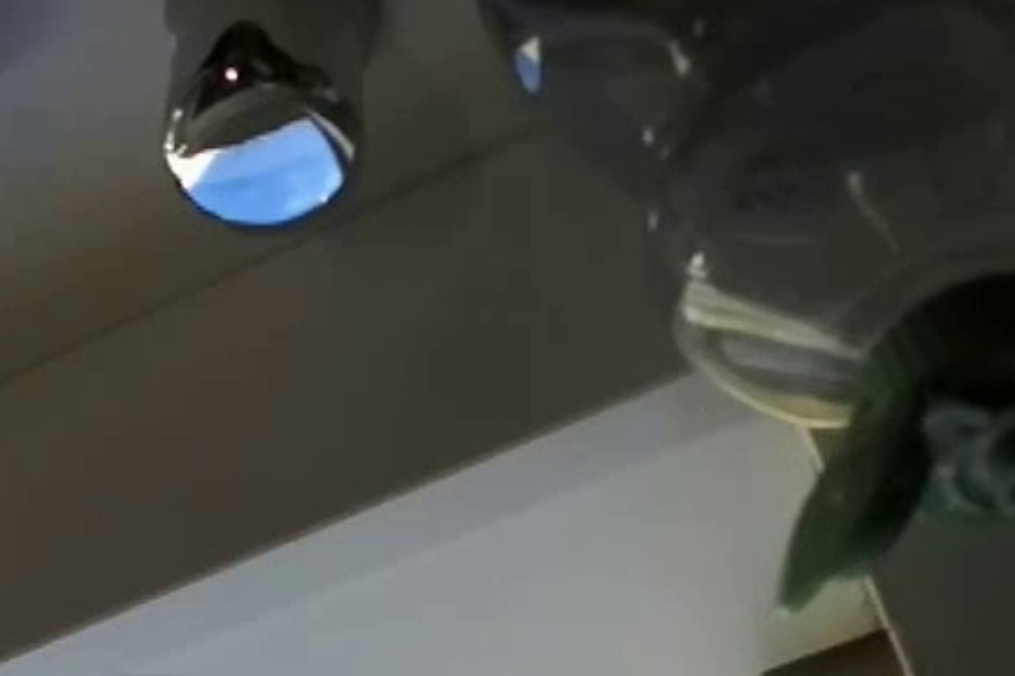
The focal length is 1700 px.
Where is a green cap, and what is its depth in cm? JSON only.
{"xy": [992, 419], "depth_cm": 18.5}
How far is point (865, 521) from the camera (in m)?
0.189
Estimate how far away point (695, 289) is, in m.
0.219
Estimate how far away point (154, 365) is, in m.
0.419
